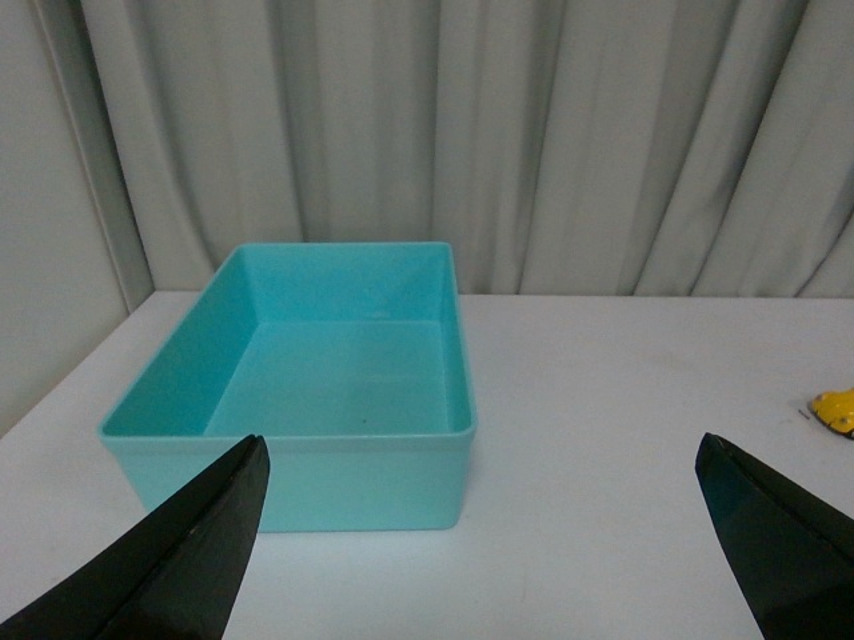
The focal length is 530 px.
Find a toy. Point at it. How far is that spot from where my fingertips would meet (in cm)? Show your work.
Where the fingertips would meet: at (473, 439), depth ≈ 10.2 cm
Toy: at (838, 411), depth ≈ 48.2 cm
Forward = object depth - fingertip depth = 48.2 - 10.2 = 38.0 cm
Right of the fingertips ≈ 36.8 cm
Down from the fingertips ≈ 5.5 cm
Total distance = √(forward² + right² + down²) = √(38.0² + 36.8² + 5.5²) = 53.2 cm
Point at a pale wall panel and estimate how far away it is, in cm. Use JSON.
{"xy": [42, 226], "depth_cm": 51.8}
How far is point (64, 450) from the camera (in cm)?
46.4
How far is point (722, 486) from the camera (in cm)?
9.3
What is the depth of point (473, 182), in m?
0.59
